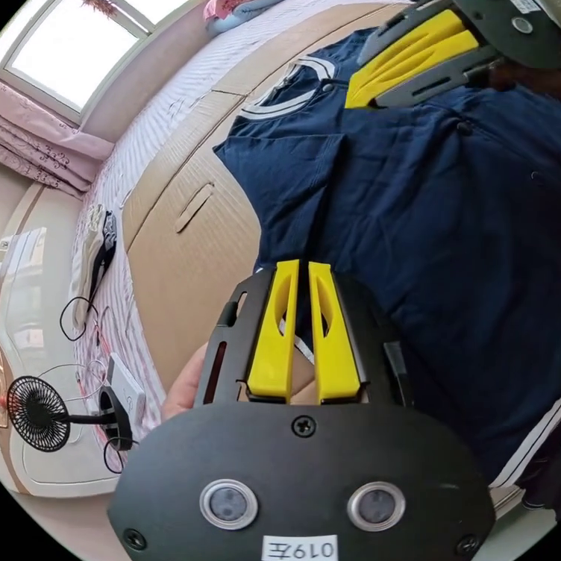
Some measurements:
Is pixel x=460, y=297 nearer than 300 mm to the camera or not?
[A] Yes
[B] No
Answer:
A
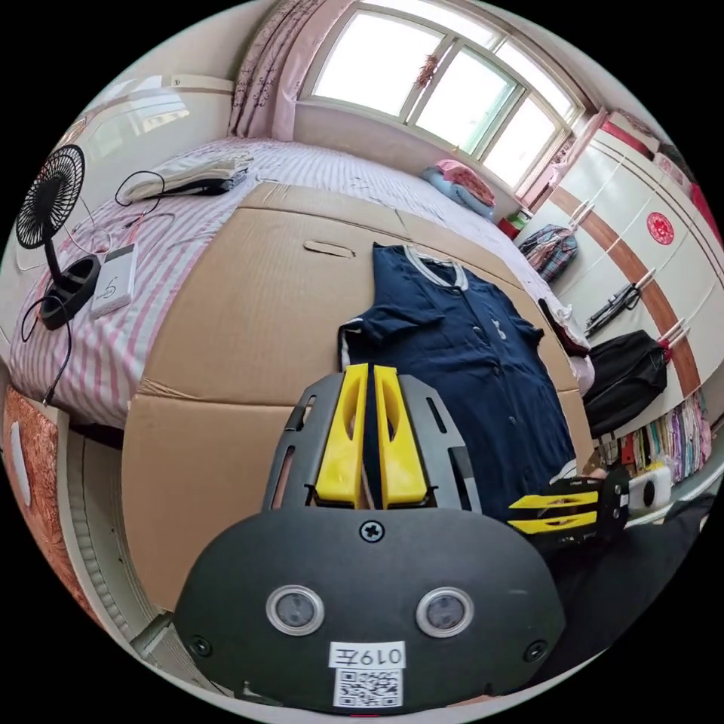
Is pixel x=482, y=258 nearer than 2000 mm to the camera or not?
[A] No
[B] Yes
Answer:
B
